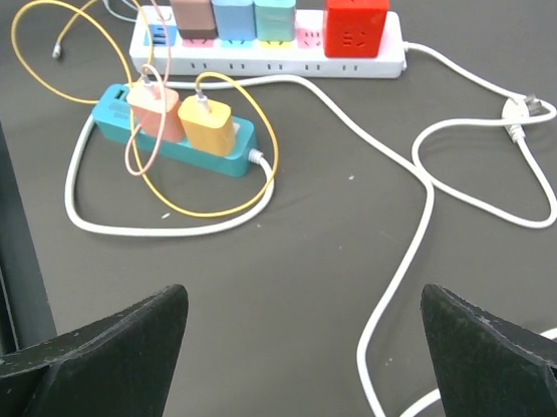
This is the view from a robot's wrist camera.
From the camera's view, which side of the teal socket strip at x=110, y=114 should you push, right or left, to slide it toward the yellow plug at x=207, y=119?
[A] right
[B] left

B

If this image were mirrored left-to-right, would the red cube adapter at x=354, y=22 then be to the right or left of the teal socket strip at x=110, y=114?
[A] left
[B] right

A

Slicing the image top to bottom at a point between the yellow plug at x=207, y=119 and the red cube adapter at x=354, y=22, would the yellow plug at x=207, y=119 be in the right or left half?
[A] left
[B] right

A

